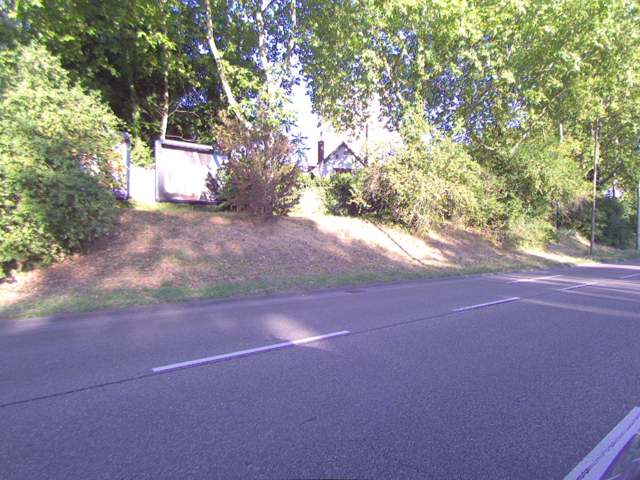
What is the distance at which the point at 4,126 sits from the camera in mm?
8536

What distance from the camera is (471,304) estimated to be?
28.7 feet

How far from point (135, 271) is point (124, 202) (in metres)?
8.68

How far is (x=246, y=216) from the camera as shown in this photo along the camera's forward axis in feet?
56.2

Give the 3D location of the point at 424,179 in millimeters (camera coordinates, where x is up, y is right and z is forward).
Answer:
(2800, 5002, 18836)

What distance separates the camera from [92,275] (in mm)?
10247

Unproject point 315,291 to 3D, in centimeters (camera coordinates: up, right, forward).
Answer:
(-134, -10, 1072)

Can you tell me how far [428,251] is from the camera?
1928 centimetres

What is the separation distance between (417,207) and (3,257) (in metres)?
17.4

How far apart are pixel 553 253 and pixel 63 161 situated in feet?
90.7

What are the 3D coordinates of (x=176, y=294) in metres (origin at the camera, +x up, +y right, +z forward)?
(-1.16, -3.19, 8.95)

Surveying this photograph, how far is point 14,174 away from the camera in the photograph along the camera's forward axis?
8188mm

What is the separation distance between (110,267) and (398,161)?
1571cm

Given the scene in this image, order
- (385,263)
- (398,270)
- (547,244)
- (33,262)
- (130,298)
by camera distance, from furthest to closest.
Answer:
(547,244)
(385,263)
(398,270)
(33,262)
(130,298)

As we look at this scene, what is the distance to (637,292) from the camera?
1080cm

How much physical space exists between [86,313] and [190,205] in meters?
13.4

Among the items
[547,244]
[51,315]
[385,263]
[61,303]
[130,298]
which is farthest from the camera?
[547,244]

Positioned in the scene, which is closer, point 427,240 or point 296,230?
point 296,230

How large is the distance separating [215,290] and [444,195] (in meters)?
17.1

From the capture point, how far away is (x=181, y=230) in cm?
1397

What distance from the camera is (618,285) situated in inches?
491

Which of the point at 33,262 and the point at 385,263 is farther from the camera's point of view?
the point at 385,263

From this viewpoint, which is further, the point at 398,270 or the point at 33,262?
the point at 398,270
